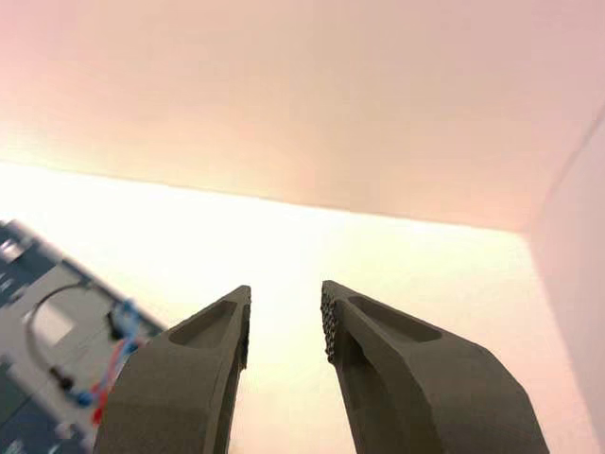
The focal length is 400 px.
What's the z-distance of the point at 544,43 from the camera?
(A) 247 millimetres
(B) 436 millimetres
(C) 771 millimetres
B
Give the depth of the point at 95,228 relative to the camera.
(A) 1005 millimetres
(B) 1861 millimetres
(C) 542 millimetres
C
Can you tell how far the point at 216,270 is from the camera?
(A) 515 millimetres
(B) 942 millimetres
A
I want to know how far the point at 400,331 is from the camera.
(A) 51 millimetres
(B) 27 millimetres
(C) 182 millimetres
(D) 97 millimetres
D
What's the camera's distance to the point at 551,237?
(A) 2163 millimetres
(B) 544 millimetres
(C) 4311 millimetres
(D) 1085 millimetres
B
